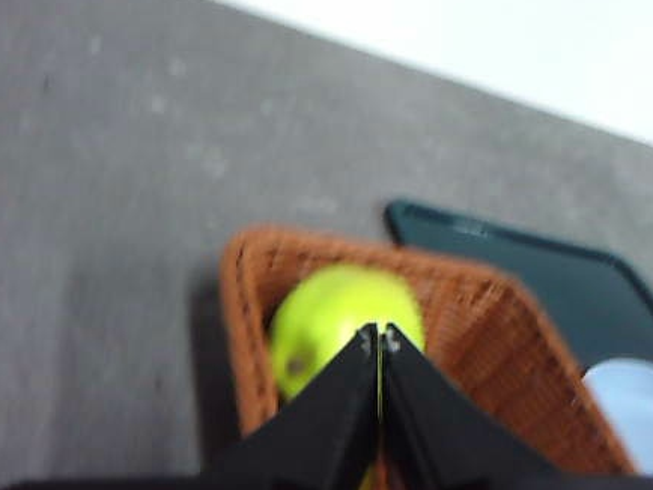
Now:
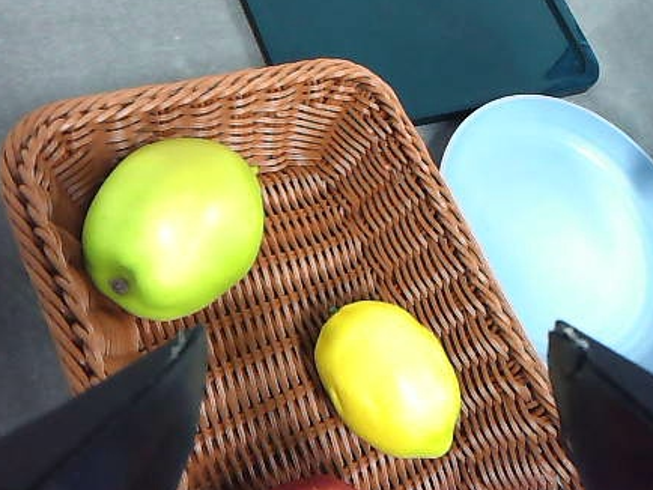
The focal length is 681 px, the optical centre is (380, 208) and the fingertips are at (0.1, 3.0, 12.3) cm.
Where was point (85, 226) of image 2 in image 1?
[275, 313]
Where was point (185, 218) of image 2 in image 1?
[364, 313]
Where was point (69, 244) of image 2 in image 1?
[261, 324]
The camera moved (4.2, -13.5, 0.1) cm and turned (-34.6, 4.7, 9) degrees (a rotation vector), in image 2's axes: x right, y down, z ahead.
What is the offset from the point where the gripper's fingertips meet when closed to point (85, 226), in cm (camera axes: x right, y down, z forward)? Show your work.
In image 1: (275, 313)
Lens distortion: small
With the camera's turn undone = (275, 313) rotated by (34.6, -4.7, -9) degrees = (187, -99)
Parallax in y = -99 - 226 = -325 px
Pixels from centre = -99 - 208 = -307 px
Depth = (focal length * move down - pixels from centre * move ahead) / parallax = (681 * (-13.5) - (-307) * 0.1) / (-325) = (-9193.5 - (-30.7)) / (-325) = -9162.8 / (-325) = 28.2 cm
Right of the camera = (x - centre x) * depth / focal length = (85 - 380) * 28.2 / 681 = -12.2 cm
Down from the camera = (y - centre y) * depth / focal length = (226 - 208) * 28.2 / 681 = 0.7 cm
From the fingertips = (right, down, depth) - fingertips = (-12.2, 0.7, 28.2) - (0.1, 3.0, 12.3) = (-12.3, -2.3, 15.9) cm
Is that point where the fingertips would close? no
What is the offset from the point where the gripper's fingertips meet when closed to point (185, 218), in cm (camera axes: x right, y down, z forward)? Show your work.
In image 1: (364, 313)
Lens distortion: small
With the camera's turn undone = (364, 313) rotated by (34.6, -4.7, -9) degrees = (285, -114)
Parallax in y = -114 - 218 = -332 px
Pixels from centre = -114 - 208 = -322 px
Depth = (focal length * move down - pixels from centre * move ahead) / parallax = (681 * (-13.5) - (-322) * 0.1) / (-332) = (-9193.5 - (-32.2)) / (-332) = -9161.3 / (-332) = 27.6 cm
Right of the camera = (x - centre x) * depth / focal length = (185 - 380) * 27.6 / 681 = -7.9 cm
Down from the camera = (y - centre y) * depth / focal length = (218 - 208) * 27.6 / 681 = 0.4 cm
From the fingertips = (right, down, depth) - fingertips = (-7.9, 0.4, 27.6) - (0.1, 3.0, 12.3) = (-8.0, -2.6, 15.3) cm
Is that point where the fingertips would close? no
